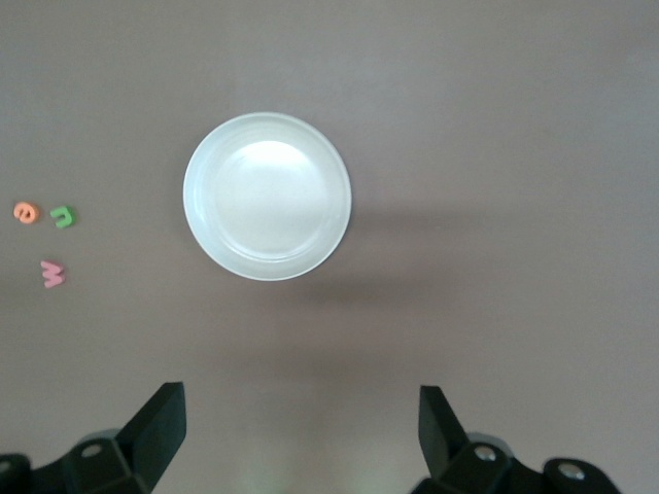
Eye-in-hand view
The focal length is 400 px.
Seen from the camera, of the point at (x=223, y=78) and the point at (x=585, y=437) the further one is the point at (x=585, y=437).
The direct distance between the point at (x=388, y=153) and the point at (x=162, y=151) works out to 0.274 m.
Along the camera's viewing axis, the point at (x=162, y=151) is 0.483 m out.
The camera sees the point at (x=388, y=153) at a depth of 0.476 m.
In this image, the depth of the point at (x=157, y=191) is roughly 0.495 m.
The direct distance between the point at (x=157, y=191) and the point at (x=223, y=78) works out to 0.161 m.
In this image, the depth of the point at (x=54, y=395) is roughly 0.570 m.
